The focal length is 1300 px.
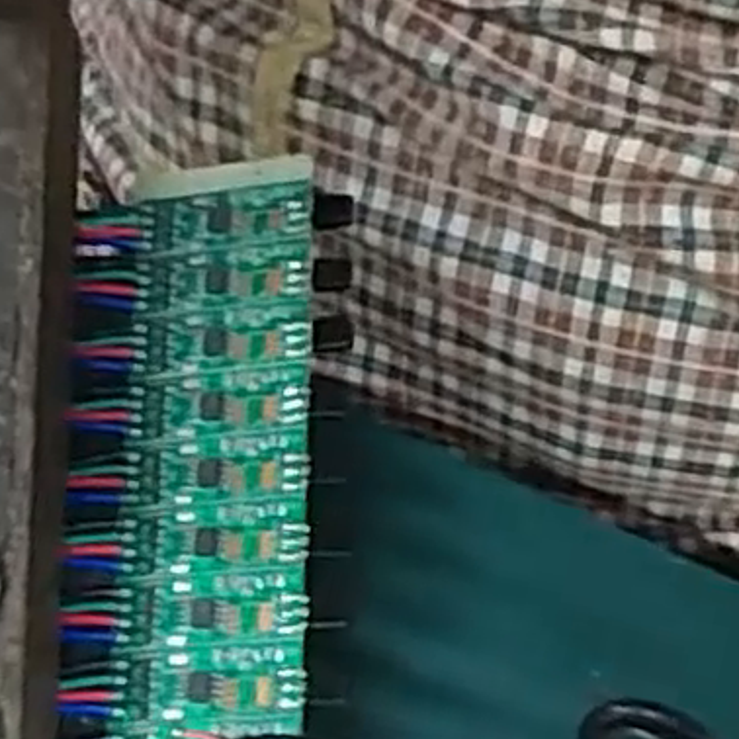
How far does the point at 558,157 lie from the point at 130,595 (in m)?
0.111

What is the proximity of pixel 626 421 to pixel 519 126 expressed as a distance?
0.235ft

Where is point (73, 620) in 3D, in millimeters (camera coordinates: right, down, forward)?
(-48, 41, 212)

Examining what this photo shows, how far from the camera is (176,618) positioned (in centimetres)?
21.0

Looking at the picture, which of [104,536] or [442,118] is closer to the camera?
[104,536]

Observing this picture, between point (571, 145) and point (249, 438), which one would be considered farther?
point (571, 145)

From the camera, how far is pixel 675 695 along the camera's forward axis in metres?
0.214

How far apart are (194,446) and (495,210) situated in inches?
3.43

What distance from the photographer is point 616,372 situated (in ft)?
0.892

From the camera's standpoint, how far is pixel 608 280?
0.867ft

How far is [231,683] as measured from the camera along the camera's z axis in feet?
0.666

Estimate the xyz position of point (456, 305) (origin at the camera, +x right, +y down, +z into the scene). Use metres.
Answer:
(0.019, -0.013, 0.279)

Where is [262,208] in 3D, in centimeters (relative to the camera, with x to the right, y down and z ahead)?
(-1.9, -2.8, 23.8)

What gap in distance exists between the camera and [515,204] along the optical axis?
0.883 feet

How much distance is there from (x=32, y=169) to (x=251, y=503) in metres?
0.067

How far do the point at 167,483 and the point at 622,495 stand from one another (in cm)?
13.0

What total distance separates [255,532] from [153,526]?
18 mm

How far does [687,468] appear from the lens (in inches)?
11.41

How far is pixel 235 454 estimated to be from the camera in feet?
0.718

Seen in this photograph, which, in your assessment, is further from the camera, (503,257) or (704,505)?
(704,505)

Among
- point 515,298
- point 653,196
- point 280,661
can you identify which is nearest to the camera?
point 280,661

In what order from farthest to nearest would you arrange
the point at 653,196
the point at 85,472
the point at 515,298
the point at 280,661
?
the point at 515,298, the point at 653,196, the point at 85,472, the point at 280,661

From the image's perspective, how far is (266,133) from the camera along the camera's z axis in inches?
11.04
